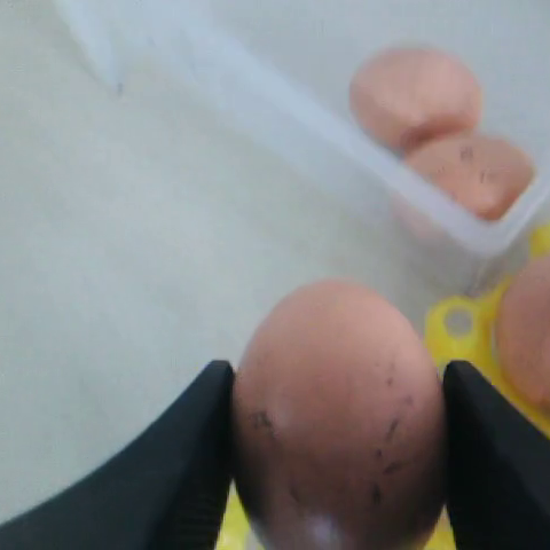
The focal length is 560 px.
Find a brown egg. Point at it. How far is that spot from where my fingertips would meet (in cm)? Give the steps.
Where the fingertips would meet: pixel (340, 401), depth ≈ 12.0 cm
Brown egg: pixel (340, 424), depth ≈ 9.3 cm
Ahead = object depth − fingertip depth = 9.3 − 12.0 = -2.7 cm
Right of the fingertips ≈ 0.0 cm
Down from the fingertips ≈ -0.3 cm
Distance = √(ahead² + right² + down²) = √((-2.7)² + 0.0² + (-0.3)²) = 2.7 cm
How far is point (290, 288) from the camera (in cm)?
25.1
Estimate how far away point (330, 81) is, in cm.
30.3
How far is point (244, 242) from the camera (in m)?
0.265
